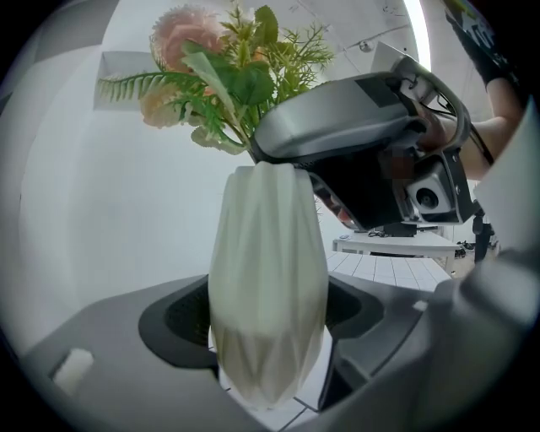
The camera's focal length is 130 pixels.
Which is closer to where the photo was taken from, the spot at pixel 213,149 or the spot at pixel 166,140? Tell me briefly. The spot at pixel 166,140 is nearer the lens.
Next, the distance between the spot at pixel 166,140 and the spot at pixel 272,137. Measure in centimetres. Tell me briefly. Looks like 50.0 cm.
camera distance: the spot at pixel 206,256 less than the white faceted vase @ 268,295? no
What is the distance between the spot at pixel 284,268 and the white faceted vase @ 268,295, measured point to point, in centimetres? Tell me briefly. They're about 1.9 cm apart.
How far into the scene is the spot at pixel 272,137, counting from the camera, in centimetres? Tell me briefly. That's 5.3 cm.
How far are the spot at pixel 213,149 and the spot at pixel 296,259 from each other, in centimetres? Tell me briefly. It's about 51.5 cm.
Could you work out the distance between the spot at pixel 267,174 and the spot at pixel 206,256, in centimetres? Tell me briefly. Straight line: 44.0 cm.
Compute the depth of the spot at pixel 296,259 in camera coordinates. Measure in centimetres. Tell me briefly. It's about 7.3 cm away.
